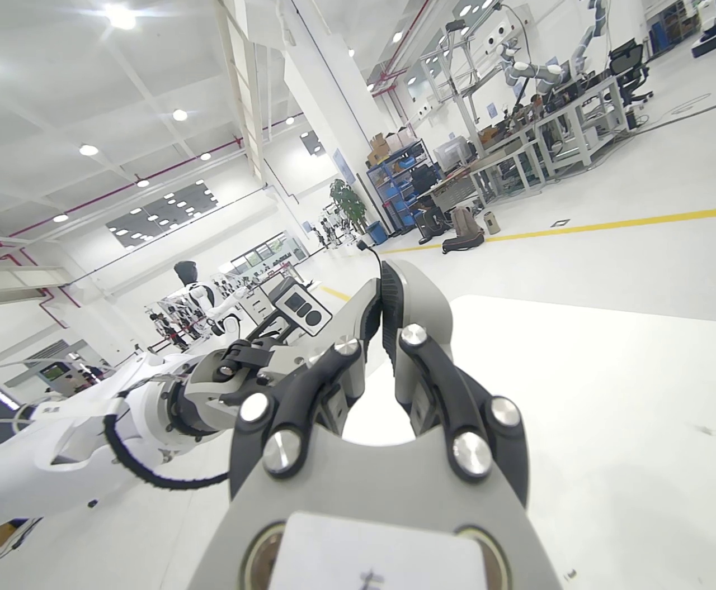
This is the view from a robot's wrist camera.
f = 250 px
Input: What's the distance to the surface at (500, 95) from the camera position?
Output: Along the camera's viewing axis, the surface at (500, 95) is 4.66 m out.
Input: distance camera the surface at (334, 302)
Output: The range from the camera to the surface at (334, 302) is 3.89 m.
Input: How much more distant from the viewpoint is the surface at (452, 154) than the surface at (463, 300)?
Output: Measured from the camera, the surface at (452, 154) sits behind the surface at (463, 300) by 3.60 m.
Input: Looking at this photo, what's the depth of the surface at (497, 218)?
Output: In this image, the depth of the surface at (497, 218) is roughly 3.38 m.
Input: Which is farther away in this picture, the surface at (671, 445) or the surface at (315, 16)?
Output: Looking at the surface at (671, 445) and the surface at (315, 16), the one further back is the surface at (315, 16).
